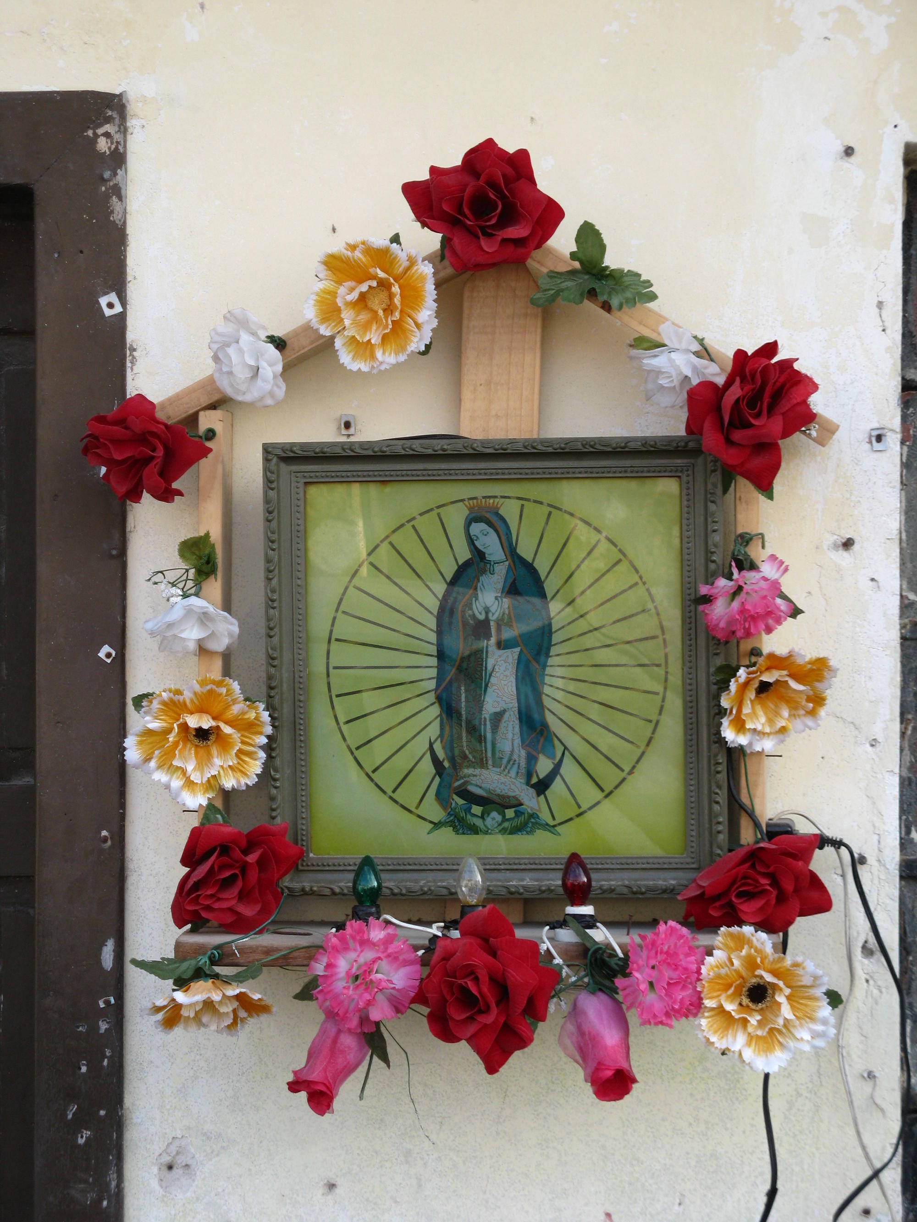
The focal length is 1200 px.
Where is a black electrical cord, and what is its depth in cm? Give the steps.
Location: (741, 802)
Edges: (726, 751), (763, 839)
Span in the image = √((763 − 726)² + (839 − 751)²) = 95 px
Real span ≈ 7.5 cm
Depth = focal length × real span / span in the image = 1200 × 7.5 / 95 = 94.7 cm
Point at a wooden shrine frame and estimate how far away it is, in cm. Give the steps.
Location: (479, 417)
Edges: (162, 402), (827, 441)
Span in the image = √((827 − 162)² + (441 − 402)²) = 666 px
Real span ≈ 54.8 cm
Depth = focal length × real span / span in the image = 1200 × 54.8 / 666 = 98.7 cm
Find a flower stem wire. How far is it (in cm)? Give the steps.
Location: (409, 1083)
Edges: (384, 1023), (431, 1144)
Span in the image = √((431 − 384)² + (1144 − 1023)²) = 130 px
Real span ≈ 10.7 cm
Depth = focal length × real span / span in the image = 1200 × 10.7 / 130 = 98.8 cm
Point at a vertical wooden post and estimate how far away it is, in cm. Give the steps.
Location: (500, 386)
Edges: (500, 909), (505, 264)
Span in the image = √((505 − 500)² + (909 − 264)²) = 645 px
Real span ≈ 53.1 cm
Depth = focal length × real span / span in the image = 1200 × 53.1 / 645 = 98.8 cm
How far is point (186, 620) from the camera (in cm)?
94.0
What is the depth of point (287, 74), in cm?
102.4
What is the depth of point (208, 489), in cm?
98.2
